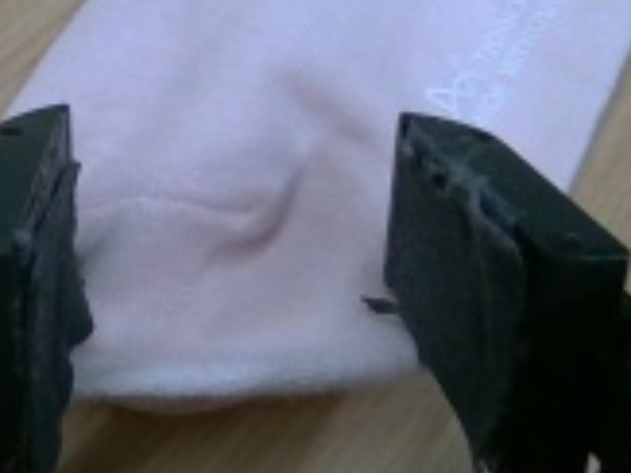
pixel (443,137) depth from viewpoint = 9.2 cm
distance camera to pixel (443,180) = 8.7 cm
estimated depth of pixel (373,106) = 11.6 cm
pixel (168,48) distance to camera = 12.2 cm
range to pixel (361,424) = 11.0 cm
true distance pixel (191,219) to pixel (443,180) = 2.9 cm
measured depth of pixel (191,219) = 9.7 cm
